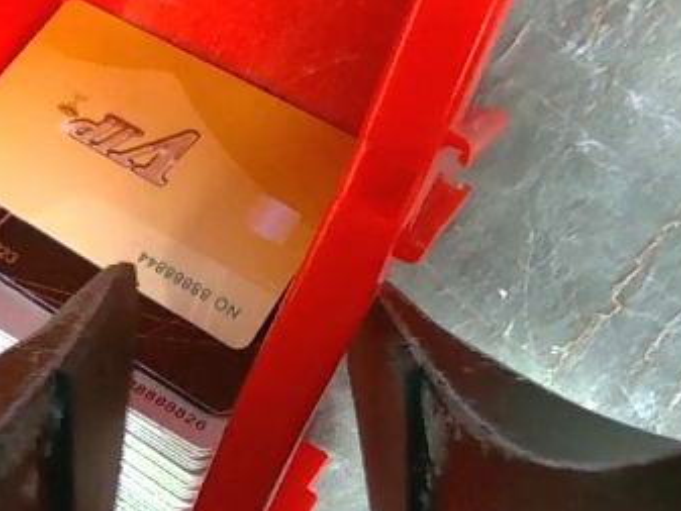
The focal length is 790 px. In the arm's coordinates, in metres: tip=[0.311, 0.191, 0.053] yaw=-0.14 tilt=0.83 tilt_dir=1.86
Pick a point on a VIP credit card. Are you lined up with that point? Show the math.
VIP credit card: at (144, 156)
Spot straight below the gripper: (261, 275)
Error right in the image ≈ -0.030 m
Error up in the image ≈ 0.022 m
Image right, in the arm's axes = (cos(yaw), sin(yaw)) = (cos(-0.14), sin(-0.14)) = (0.990, -0.140)
Image up, in the arm's axes = (-sin(yaw), cos(yaw)) = (0.140, 0.990)
Move = error right × image right + error up × image up = -0.030 × (0.990, -0.140) + 0.022 × (0.140, 0.990) = (-0.027, 0.026) m
Goal = tip + move = (0.311, 0.191) + (-0.027, 0.026) = (0.284, 0.217) m
Distance to move = √((-0.027)² + 0.026²) = 0.037 m
Lined up (within 0.02 m)? 0.037 ≥ 0.02, so no
